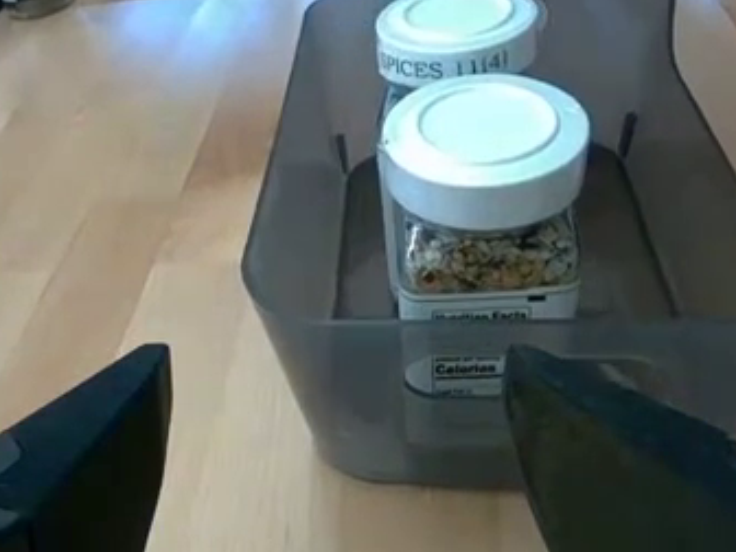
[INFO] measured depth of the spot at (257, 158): 0.360 metres
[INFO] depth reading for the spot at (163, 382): 0.095 metres
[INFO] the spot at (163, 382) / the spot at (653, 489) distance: 0.060 metres
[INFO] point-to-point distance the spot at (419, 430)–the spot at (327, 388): 0.029 metres
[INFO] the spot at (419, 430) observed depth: 0.197 metres
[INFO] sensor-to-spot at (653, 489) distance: 0.076 metres
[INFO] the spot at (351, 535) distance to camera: 0.213 metres
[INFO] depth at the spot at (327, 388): 0.188 metres
